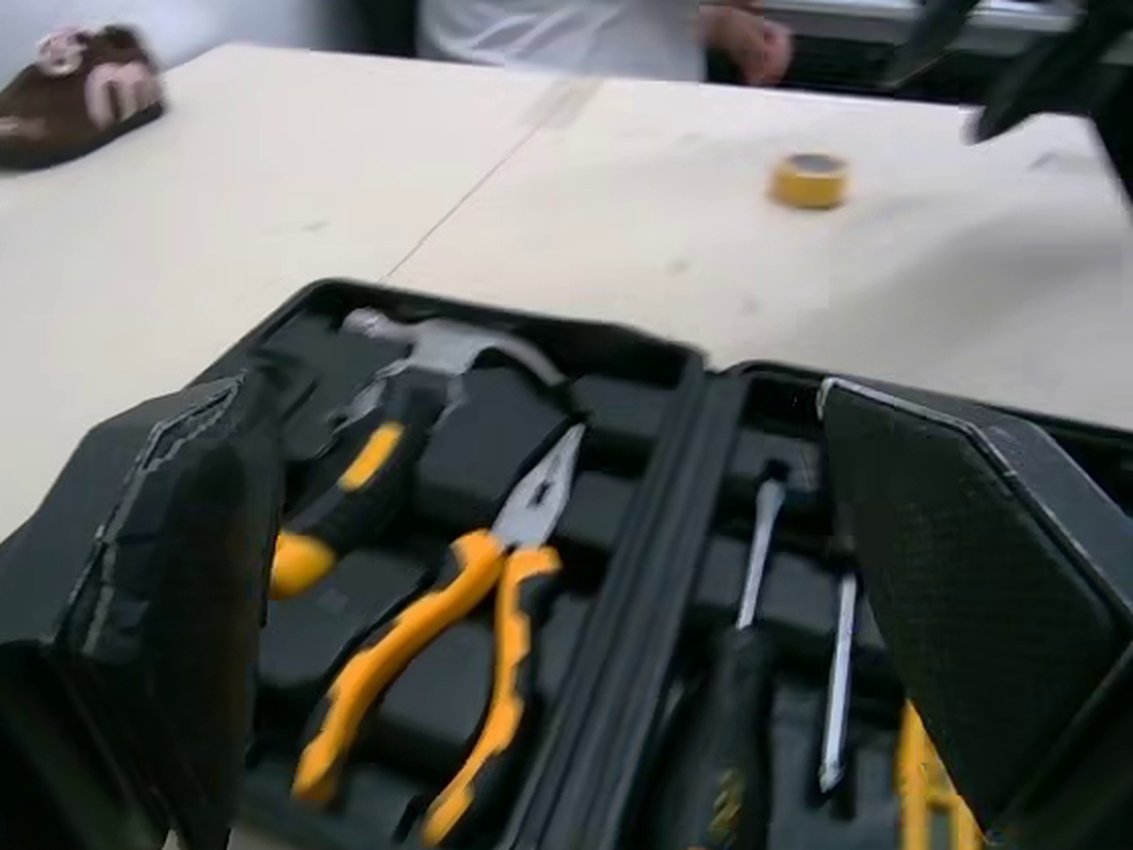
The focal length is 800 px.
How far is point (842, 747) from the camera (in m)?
0.204
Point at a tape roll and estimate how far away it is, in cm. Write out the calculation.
Pixel: (809, 181)
Endpoints: (773, 181), (846, 181)
Size in pixels = 846 − 773 = 73 px
Real size ≈ 4.4 cm
Distance = focal length × real size / size in pixels = 800 × 4.4 / 73 = 48.2 cm
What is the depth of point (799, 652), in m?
0.226
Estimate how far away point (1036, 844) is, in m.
0.064
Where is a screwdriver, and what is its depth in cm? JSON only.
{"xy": [722, 804], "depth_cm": 18.7}
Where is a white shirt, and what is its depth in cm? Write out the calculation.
Pixel: (582, 29)
Endpoints: (420, 32), (698, 32)
Size in pixels = 698 − 420 = 278 px
Real size ≈ 32.3 cm
Distance = focal length × real size / size in pixels = 800 × 32.3 / 278 = 92.9 cm
